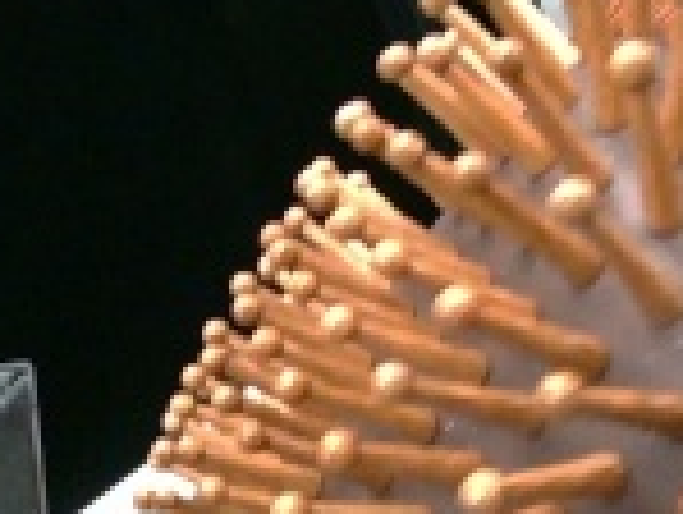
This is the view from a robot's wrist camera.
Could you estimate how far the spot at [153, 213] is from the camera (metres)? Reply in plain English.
The camera sees the spot at [153, 213] at a depth of 1.47m.
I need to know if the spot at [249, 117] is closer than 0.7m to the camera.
No.
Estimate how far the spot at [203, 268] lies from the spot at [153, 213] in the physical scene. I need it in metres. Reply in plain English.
A string stretched from the spot at [153, 213] to the spot at [203, 268] would measure 0.12m.
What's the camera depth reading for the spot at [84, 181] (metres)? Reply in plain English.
The distance from the camera to the spot at [84, 181] is 1.41m.
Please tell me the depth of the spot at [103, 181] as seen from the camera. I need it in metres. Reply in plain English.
The spot at [103, 181] appears at a camera distance of 1.42m.
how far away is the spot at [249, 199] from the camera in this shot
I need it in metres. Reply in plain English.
Seen from the camera, the spot at [249, 199] lies at a depth of 1.56m.
